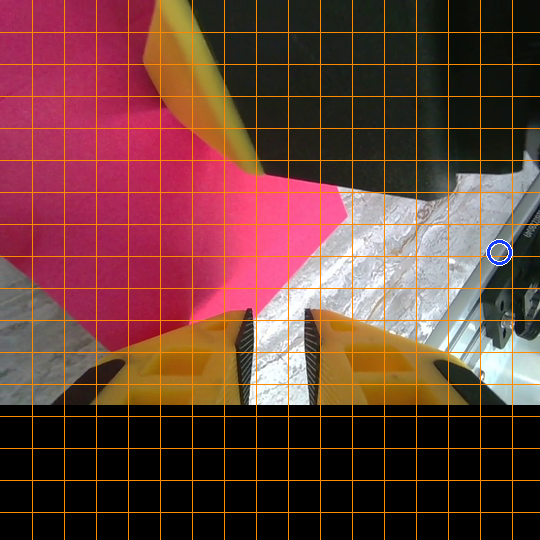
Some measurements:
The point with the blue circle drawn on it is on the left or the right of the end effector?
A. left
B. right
B. right
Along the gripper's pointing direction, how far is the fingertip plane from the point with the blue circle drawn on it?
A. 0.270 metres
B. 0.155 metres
B. 0.155 metres
